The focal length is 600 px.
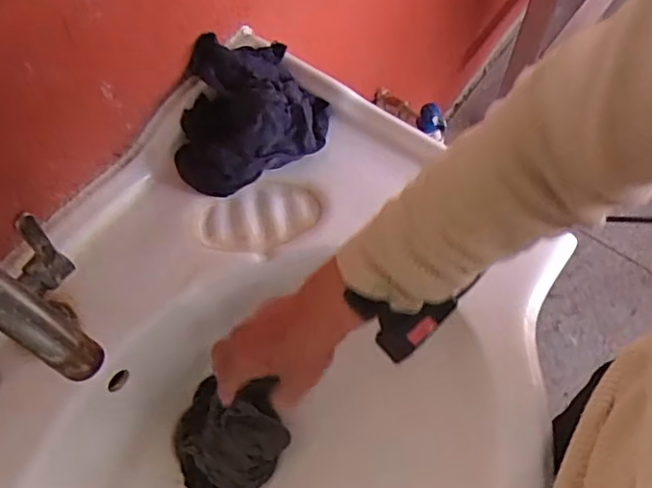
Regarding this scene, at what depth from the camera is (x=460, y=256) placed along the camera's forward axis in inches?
15.68

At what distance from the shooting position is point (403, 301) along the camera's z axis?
0.422 m

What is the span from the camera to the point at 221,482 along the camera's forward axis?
1.863 feet

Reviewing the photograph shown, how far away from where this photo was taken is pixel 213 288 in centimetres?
56.7

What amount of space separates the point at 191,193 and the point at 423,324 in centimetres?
27.1

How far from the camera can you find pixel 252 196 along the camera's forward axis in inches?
23.18

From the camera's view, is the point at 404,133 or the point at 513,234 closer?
the point at 513,234

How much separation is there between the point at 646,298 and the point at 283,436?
42.53 inches

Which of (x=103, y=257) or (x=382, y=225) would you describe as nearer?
(x=382, y=225)

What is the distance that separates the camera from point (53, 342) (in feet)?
1.000

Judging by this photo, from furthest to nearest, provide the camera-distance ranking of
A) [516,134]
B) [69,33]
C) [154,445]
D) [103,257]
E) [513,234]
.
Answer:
1. [154,445]
2. [103,257]
3. [69,33]
4. [513,234]
5. [516,134]

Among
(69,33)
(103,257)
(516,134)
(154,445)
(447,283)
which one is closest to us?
(516,134)

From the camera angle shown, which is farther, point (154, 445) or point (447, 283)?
point (154, 445)

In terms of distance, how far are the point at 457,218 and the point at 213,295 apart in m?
0.274

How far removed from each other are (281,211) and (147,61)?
176mm

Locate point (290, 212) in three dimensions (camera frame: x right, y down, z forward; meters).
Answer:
(-0.032, -0.029, 0.579)

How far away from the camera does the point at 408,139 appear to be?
1.892ft

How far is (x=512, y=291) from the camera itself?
0.528m

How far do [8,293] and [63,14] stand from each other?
248 mm

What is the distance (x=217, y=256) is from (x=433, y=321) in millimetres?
220

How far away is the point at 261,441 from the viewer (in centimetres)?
56.3

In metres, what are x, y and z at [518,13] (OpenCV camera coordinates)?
(0.449, -0.534, 1.391)

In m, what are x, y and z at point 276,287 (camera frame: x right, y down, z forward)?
(-0.047, 0.043, 0.584)
